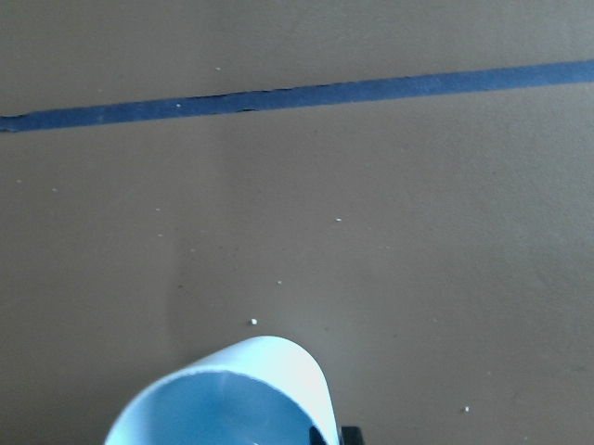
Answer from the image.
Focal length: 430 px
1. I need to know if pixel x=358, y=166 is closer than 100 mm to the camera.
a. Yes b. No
b. No
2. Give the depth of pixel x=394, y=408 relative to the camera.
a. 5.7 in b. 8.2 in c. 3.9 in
b. 8.2 in
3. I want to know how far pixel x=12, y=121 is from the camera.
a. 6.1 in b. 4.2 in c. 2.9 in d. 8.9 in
d. 8.9 in
